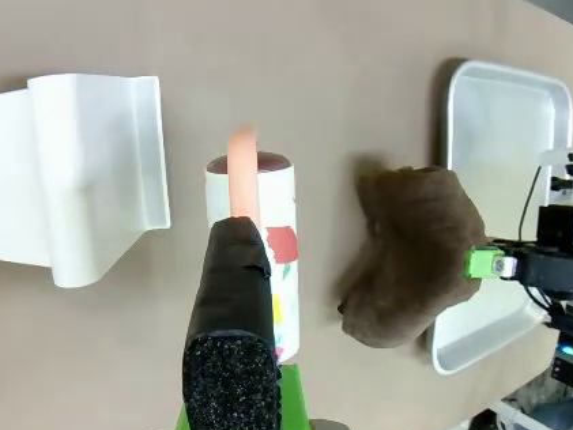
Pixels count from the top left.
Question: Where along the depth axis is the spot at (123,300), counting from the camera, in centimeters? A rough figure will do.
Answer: 35 cm or so.

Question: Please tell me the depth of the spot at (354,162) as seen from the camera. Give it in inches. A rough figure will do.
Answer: About 18 in from the camera.

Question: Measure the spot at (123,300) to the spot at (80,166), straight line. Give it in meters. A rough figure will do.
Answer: It comes to 0.15 m.

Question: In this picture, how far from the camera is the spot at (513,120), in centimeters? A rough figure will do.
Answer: It's about 60 cm away.

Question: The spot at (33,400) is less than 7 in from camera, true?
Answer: Nope

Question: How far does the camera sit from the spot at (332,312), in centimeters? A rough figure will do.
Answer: The spot at (332,312) sits about 47 cm away.

